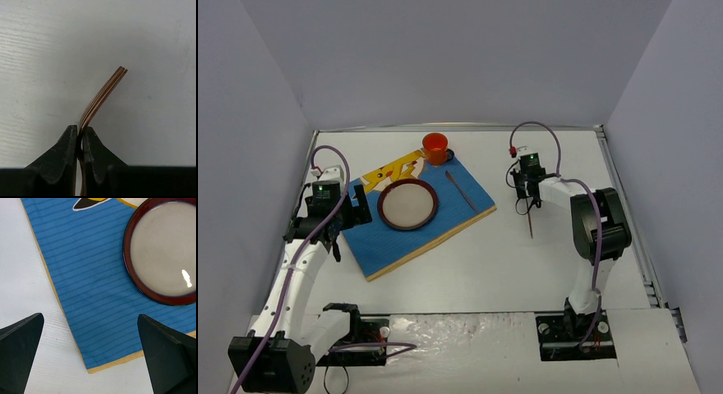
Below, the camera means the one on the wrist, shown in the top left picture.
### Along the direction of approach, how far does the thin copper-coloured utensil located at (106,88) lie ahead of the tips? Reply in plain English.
Still 2.6 cm.

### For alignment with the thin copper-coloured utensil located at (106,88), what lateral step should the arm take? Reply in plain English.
1.8 cm right, roughly.

